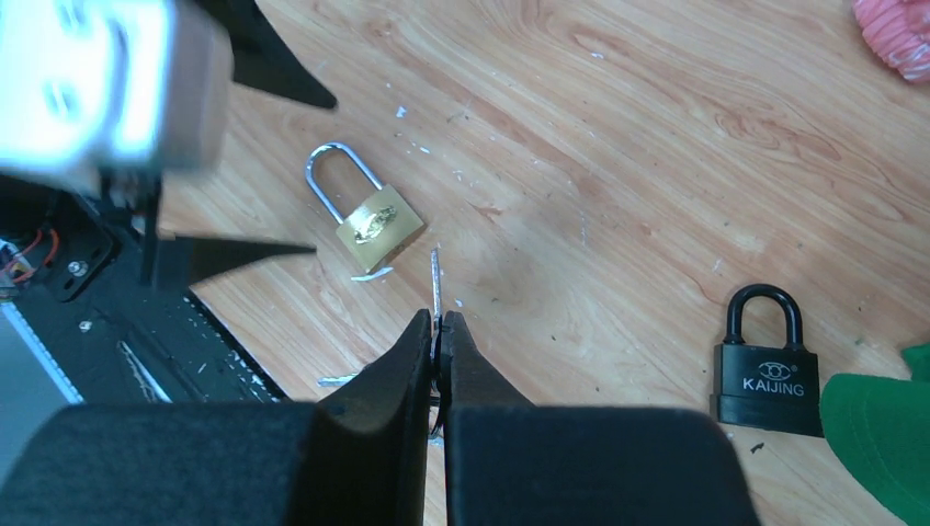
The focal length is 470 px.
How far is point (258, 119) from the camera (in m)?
0.415
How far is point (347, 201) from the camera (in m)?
0.380
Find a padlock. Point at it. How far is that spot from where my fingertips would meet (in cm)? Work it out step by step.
Where the fingertips would meet: pixel (441, 322), depth ≈ 14.9 cm
Padlock: pixel (767, 378), depth ≈ 27.2 cm
Forward = object depth − fingertip depth = 27.2 − 14.9 = 12.3 cm
Right of the fingertips ≈ 18.4 cm
Down from the fingertips ≈ 4.9 cm
Total distance = √(forward² + right² + down²) = √(12.3² + 18.4² + 4.9²) = 22.7 cm
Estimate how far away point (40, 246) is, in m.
0.421
